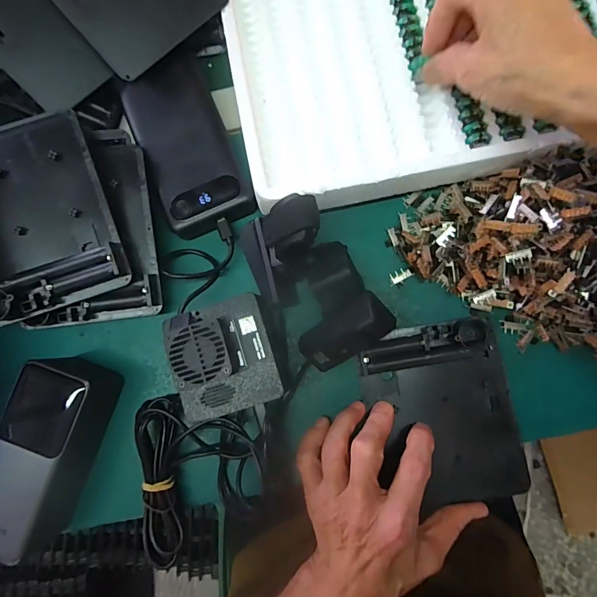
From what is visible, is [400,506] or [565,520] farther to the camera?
[565,520]

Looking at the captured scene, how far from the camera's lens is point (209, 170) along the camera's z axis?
29.8 cm

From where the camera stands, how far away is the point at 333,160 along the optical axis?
0.281 metres

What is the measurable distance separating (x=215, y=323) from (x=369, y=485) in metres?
0.147

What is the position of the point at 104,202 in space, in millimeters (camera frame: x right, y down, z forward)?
(-143, -70, 274)

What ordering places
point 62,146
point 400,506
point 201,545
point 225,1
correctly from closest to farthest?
point 400,506, point 62,146, point 225,1, point 201,545

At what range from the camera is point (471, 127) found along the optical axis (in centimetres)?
28.0

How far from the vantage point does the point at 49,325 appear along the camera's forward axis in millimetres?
291

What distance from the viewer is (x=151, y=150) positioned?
0.302 m

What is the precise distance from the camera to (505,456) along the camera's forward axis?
0.904ft

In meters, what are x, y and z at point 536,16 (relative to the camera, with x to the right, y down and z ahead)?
(0.127, -0.151, 0.199)

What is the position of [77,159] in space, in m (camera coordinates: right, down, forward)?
(-0.160, -0.101, 0.270)

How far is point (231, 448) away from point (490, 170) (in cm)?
28.8

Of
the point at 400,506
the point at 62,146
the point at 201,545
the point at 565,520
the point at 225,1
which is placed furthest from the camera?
the point at 565,520

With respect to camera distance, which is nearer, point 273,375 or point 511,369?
point 273,375

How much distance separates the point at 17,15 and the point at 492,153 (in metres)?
0.360

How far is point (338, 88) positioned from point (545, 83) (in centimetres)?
15.1

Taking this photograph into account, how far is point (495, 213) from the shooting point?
0.906ft

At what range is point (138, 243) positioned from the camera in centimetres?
29.2

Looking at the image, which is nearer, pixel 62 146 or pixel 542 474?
pixel 62 146

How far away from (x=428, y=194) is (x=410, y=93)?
0.078 metres

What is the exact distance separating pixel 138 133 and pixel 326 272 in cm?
19.4

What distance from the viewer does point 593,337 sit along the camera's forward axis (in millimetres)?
276
